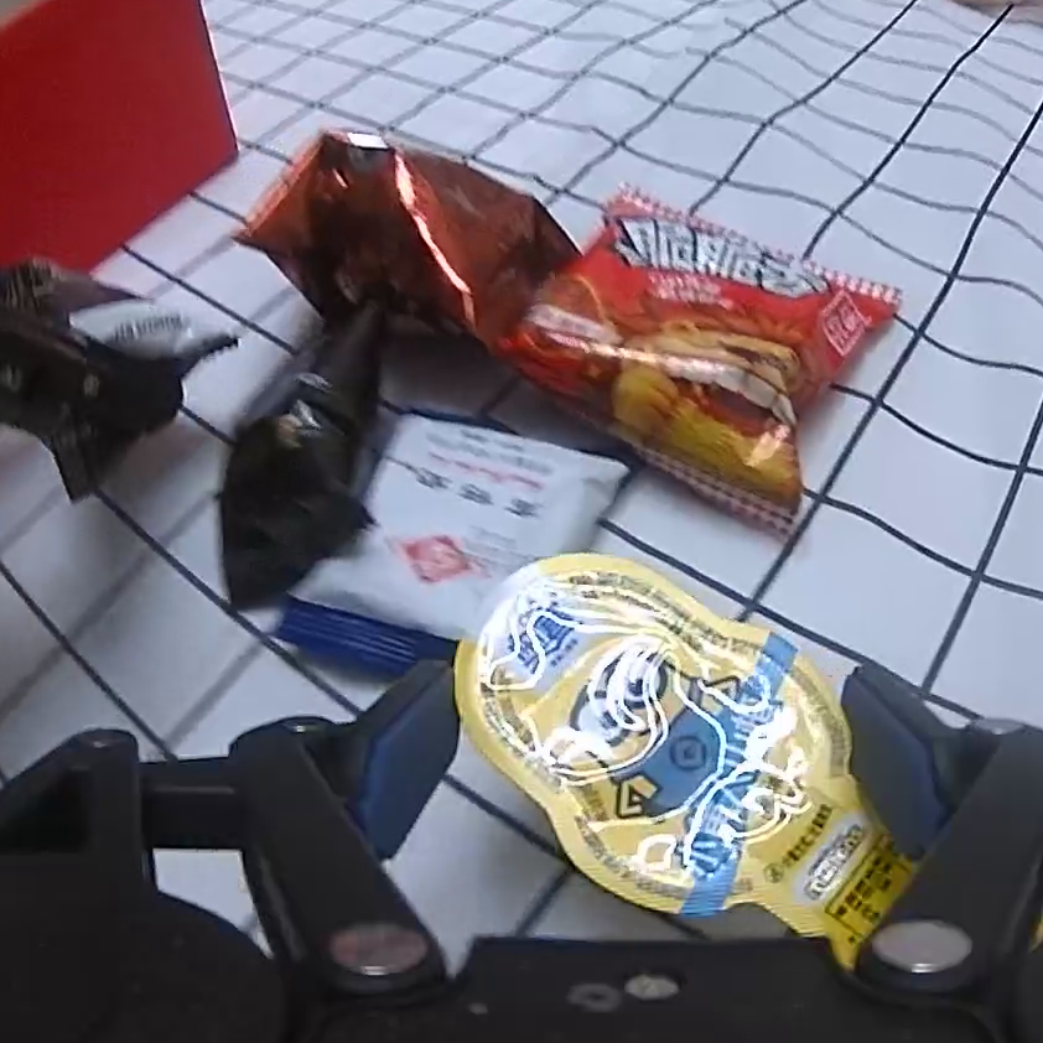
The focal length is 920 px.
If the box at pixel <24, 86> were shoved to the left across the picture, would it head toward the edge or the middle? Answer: the edge
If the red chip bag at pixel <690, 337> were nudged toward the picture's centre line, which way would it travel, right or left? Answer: left
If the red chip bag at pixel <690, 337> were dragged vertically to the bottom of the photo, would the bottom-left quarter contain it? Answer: no
